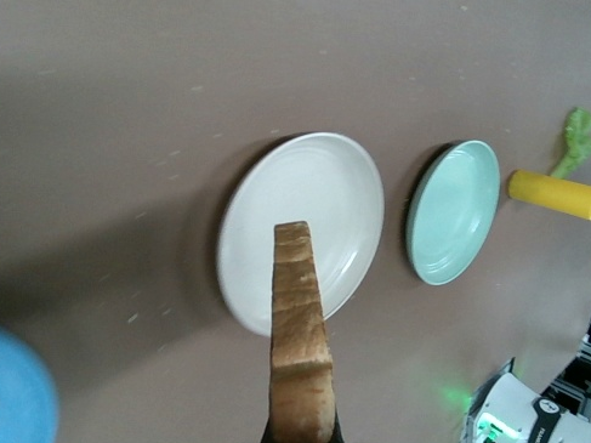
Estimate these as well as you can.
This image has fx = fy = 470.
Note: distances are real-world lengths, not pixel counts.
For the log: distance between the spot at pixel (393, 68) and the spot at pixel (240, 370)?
13.7 inches
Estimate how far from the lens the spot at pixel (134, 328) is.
15.0 inches
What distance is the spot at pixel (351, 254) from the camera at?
20.2 inches
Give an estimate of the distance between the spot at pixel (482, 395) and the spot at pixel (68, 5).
39.0 inches
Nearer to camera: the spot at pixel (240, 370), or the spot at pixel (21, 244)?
the spot at pixel (21, 244)
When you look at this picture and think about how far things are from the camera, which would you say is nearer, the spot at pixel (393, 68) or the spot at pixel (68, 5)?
the spot at pixel (68, 5)
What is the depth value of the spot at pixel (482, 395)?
37.8 inches
